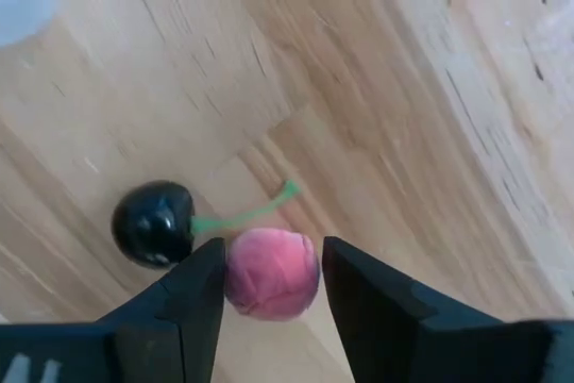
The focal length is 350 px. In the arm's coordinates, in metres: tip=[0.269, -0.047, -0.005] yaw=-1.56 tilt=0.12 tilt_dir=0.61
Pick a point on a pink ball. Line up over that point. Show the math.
Pink ball: pixel (273, 262)
Where the gripper would land: (275, 251)
Error right in the picture ≈ -0.001 m
Error up in the picture ≈ 0.003 m
Picture right, in the arm's axes = (cos(yaw), sin(yaw)) = (cos(-1.56), sin(-1.56)) = (0.011, -1.000)
Picture up, in the arm's axes = (-sin(yaw), cos(yaw)) = (1.000, 0.011)
Move = error right × picture right + error up × picture up = -0.001 × (0.011, -1.000) + 0.003 × (1.000, 0.011) = (0.003, 0.001) m
New position = tip + move = (0.269, -0.047) + (0.003, 0.001) = (0.272, -0.046) m
Length of the move = √(0.003² + 0.001²) = 0.003 m
Already lined up (within 0.02 m)? 0.003 < 0.02, so yes
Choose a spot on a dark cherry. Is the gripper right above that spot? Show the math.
Dark cherry: pixel (155, 211)
Where the gripper would land: (275, 251)
Error right in the picture ≈ -0.035 m
Error up in the picture ≈ 0.016 m
Picture right, in the arm's axes = (cos(yaw), sin(yaw)) = (cos(-1.56), sin(-1.56)) = (0.011, -1.000)
Picture up, in the arm's axes = (-sin(yaw), cos(yaw)) = (1.000, 0.011)
Move = error right × picture right + error up × picture up = -0.035 × (0.011, -1.000) + 0.016 × (1.000, 0.011) = (0.016, 0.035) m
New position = tip + move = (0.269, -0.047) + (0.016, 0.035) = (0.285, -0.012) m
Length of the move = √(0.016² + 0.035²) = 0.038 m
Lined up (within 0.02 m)? 0.038 ≥ 0.02, so no
